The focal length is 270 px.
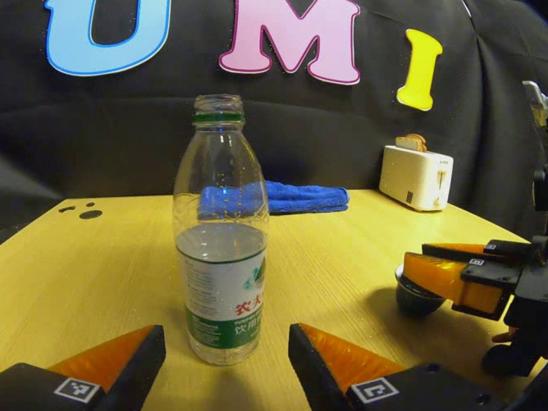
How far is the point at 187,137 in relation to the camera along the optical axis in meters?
0.517

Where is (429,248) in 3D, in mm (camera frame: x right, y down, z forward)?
(185, 55, 265)

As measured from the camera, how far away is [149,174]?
20.85 inches

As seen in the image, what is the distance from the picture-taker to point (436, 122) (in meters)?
0.725

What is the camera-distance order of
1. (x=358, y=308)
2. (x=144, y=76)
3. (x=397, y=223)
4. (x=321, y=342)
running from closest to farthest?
(x=321, y=342) → (x=358, y=308) → (x=144, y=76) → (x=397, y=223)

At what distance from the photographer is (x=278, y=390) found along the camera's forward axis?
0.160 metres

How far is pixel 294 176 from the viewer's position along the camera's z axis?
2.129 ft

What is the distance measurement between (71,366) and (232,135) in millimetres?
157

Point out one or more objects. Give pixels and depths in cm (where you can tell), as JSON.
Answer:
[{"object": "teacup", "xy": [416, 299], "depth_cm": 22.9}, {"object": "water bottle", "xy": [221, 236]}]

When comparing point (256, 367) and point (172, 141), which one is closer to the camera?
point (256, 367)

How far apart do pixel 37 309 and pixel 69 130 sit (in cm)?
43.1

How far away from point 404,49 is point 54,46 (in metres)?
0.896

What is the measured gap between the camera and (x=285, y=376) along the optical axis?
0.175m

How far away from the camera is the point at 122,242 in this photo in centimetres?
35.8

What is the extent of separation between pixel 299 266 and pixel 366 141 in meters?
0.490

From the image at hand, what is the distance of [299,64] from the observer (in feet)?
1.674

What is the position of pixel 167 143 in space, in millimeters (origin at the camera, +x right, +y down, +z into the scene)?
(-221, -151, 509)

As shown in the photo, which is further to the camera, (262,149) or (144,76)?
(262,149)
